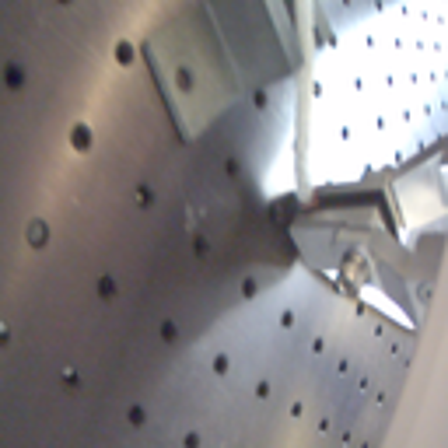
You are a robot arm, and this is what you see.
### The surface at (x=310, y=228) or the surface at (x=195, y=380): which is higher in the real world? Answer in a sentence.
The one that's higher is the surface at (x=310, y=228).

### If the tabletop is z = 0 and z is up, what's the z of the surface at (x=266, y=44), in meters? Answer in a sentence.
Measured up from the tabletop, the surface at (x=266, y=44) is at 0.023 meters.

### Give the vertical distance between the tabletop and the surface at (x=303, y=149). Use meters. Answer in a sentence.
Relative to the tabletop, the height of the surface at (x=303, y=149) is 0.016 meters.

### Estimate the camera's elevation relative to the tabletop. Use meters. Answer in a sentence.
The lens's height over the tabletop is 0.108 meters.

